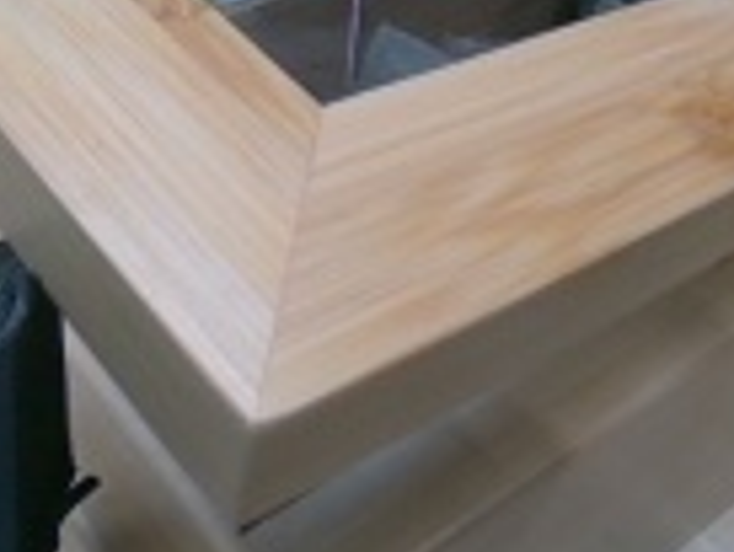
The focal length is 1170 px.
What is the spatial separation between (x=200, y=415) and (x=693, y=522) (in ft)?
0.44

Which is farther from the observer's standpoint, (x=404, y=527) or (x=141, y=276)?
(x=404, y=527)

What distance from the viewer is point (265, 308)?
7.5 cm

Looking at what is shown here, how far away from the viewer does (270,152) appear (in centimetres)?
8.6

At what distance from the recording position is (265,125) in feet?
0.29

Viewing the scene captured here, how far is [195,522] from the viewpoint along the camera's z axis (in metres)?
0.10

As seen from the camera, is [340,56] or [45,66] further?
[340,56]

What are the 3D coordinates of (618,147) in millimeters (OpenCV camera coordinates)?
(20, -10, 92)

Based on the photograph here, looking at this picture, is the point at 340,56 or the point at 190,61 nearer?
the point at 190,61

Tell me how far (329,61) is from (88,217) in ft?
0.34

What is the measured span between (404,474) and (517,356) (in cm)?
2.1

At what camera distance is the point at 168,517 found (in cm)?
9.8

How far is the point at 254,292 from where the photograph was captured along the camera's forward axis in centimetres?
7.6

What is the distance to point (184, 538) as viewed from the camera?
0.335 ft

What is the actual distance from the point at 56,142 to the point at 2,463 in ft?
0.07

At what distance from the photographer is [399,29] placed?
0.602 feet

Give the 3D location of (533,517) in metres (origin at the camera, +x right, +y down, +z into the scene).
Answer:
(0.016, 0.024, 0.116)

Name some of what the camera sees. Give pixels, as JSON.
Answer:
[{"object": "glass-paned framed lid", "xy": [93, 115]}]
